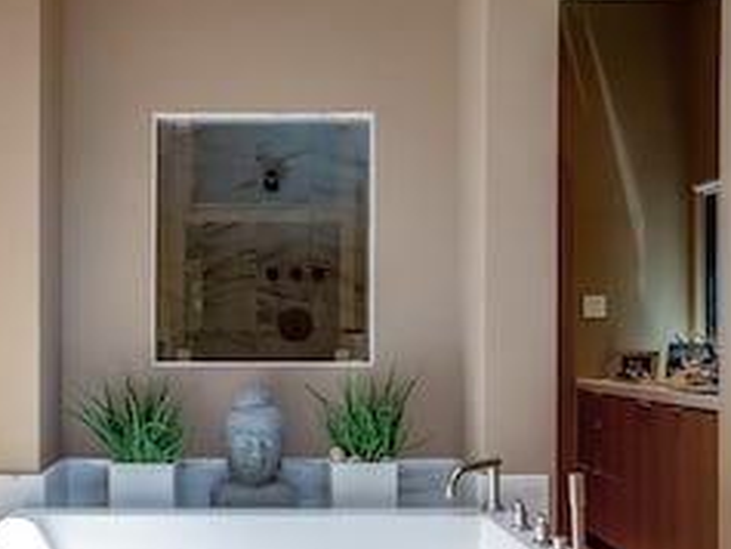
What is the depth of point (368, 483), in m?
3.38
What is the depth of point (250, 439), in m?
3.35
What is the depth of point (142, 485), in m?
3.37
